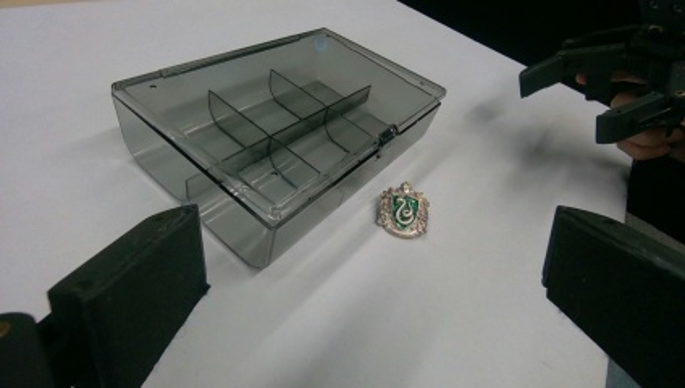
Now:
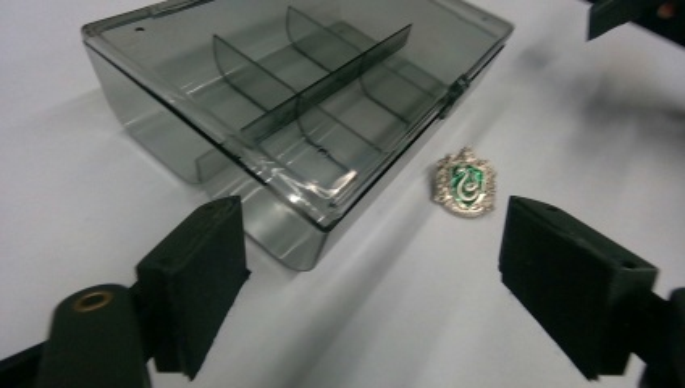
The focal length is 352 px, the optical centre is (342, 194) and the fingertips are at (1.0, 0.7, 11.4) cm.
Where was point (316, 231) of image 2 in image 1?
[267, 231]
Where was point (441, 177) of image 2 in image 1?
[384, 204]
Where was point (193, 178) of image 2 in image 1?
[183, 196]
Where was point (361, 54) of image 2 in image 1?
[325, 107]
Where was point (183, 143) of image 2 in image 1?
[179, 170]
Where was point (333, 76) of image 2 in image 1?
[301, 123]
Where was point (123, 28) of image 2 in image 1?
[141, 85]
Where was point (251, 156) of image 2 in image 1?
[230, 181]
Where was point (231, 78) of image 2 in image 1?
[221, 123]
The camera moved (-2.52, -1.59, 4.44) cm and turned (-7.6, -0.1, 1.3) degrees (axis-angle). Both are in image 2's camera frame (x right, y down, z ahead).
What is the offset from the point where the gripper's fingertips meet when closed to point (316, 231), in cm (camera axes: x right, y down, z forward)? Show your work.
Match in image 1: (267, 231)
Lens distortion: small
With the camera's turn undone = (267, 231) rotated by (7.6, 0.1, -1.3) degrees = (268, 186)
Parallax in x = 268 - 316 = -48 px
Pixels from centre = 268 - 342 = -74 px
Depth = (focal length × move right - pixels from centre × move ahead) / parallax = (352 × (-2.52) - (-74) × 4.44) / (-48) = (-887.04 - (-328.56)) / (-48) = -558.48 / (-48) = 11.6 cm
Right of the camera = (x - centre x) × depth / focal length = (316 - 342) × 11.6 / 352 = -0.9 cm
Down from the camera = (y - centre y) × depth / focal length = (231 - 194) × 11.6 / 352 = 1.2 cm
From the fingertips = (right, down, depth) - fingertips = (-0.9, 1.2, 11.6) - (1.0, 0.7, 11.4) = (-1.9, 0.5, 0.2) cm
Would the fingertips close on that exact spot? yes
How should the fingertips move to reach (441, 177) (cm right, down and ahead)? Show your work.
Match in image 1: (384, 204)
Lens distortion: small
With the camera's turn undone = (384, 204) rotated by (7.6, 0.1, -1.3) degrees = (385, 156)
Parallax in x = 385 - 441 = -56 px
Pixels from centre = 385 - 342 = 43 px
Depth = (focal length × move right - pixels from centre × move ahead) / parallax = (352 × (-2.52) - 43 × 4.44) / (-56) = (-887.04 - 190.92) / (-56) = -1077.96 / (-56) = 19.2 cm
Right of the camera = (x - centre x) × depth / focal length = (441 - 342) × 19.2 / 352 = 5.4 cm
Down from the camera = (y - centre y) × depth / focal length = (177 - 194) × 19.2 / 352 = -0.9 cm
From the fingertips = (right, down, depth) - fingertips = (5.4, -0.9, 19.2) - (1.0, 0.7, 11.4) = (4.4, -1.6, 7.8) cm
Would the fingertips close on that exact spot? no
